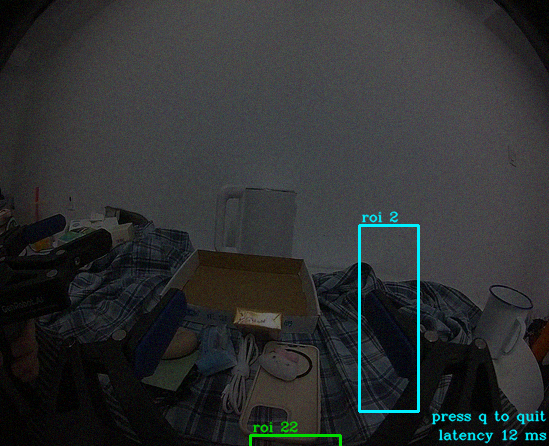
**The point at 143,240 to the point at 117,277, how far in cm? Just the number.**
11.3

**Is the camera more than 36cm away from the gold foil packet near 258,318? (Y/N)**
N

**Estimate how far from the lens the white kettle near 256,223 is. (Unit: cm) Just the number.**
47.1

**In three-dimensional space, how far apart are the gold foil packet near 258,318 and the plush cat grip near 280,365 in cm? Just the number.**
5.9

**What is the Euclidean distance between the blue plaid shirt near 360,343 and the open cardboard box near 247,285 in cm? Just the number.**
23.7

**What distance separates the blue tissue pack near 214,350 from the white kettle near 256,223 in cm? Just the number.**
31.4

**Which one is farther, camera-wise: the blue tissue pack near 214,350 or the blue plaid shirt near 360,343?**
blue plaid shirt

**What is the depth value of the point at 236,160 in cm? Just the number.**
57.3

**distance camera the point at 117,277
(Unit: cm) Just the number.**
34.4

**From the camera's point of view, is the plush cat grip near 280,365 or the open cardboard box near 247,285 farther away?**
open cardboard box

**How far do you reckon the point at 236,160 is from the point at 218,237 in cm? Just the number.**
23.9

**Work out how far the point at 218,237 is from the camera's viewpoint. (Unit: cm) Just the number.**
47.1

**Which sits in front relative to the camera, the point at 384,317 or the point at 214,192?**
point at 384,317

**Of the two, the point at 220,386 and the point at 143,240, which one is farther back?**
point at 143,240

